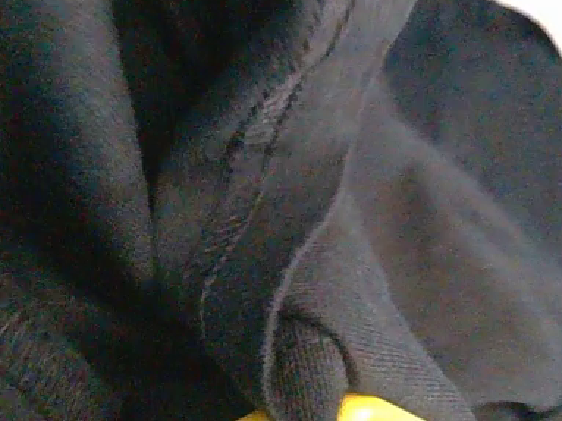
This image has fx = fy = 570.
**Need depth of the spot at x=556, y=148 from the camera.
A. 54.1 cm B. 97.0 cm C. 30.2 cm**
C

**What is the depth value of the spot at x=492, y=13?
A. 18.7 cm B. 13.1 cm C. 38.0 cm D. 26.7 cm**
C

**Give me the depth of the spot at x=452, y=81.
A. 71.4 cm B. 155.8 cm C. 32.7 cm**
C

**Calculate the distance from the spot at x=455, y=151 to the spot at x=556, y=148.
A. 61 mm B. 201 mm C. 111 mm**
A

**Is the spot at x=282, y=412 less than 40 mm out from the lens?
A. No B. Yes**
A

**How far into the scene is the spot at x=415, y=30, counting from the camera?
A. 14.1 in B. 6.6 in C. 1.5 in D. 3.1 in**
A

